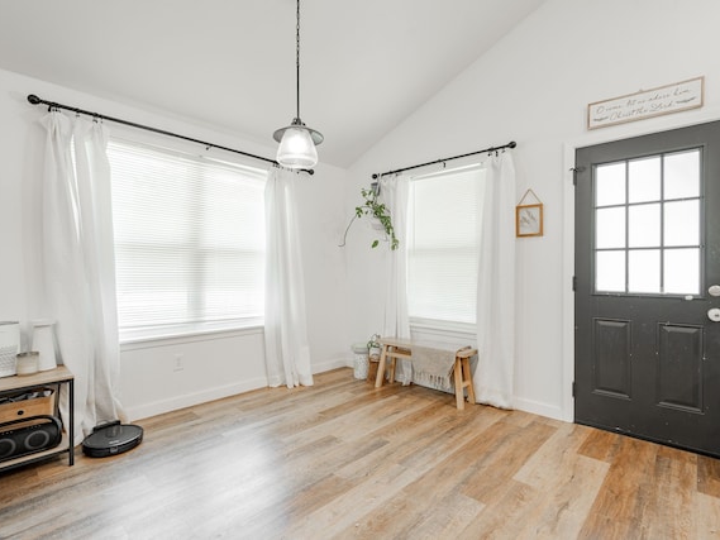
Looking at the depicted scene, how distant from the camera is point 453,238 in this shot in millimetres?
3795

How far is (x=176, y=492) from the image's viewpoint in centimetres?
202

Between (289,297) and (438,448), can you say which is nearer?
(438,448)

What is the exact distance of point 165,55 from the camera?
2.70 metres

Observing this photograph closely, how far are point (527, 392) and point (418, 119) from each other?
2.83 m

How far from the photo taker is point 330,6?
8.98 feet

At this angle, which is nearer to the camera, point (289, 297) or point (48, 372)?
point (48, 372)

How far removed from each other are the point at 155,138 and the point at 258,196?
105 cm

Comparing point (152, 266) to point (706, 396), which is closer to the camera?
point (706, 396)

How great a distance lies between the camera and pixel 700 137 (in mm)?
2509

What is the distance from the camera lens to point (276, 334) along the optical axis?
389 cm

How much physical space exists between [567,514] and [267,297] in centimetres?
289

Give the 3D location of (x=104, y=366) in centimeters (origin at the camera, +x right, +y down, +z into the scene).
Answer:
(-183, 69, 273)

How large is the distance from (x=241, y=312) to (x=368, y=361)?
144cm

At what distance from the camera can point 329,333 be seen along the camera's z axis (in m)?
4.57

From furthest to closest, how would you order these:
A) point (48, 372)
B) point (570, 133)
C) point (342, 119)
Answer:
point (342, 119) > point (570, 133) > point (48, 372)

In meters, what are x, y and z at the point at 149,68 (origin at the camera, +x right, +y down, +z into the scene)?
(-1.51, -1.44, 2.74)

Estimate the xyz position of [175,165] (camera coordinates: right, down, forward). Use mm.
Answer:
(-1585, -899, 3280)

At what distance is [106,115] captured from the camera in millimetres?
2874

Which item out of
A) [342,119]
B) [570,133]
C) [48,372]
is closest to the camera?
[48,372]

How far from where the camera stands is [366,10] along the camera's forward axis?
9.34 ft

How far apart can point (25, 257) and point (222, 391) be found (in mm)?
1818

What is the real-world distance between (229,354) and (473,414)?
224 cm
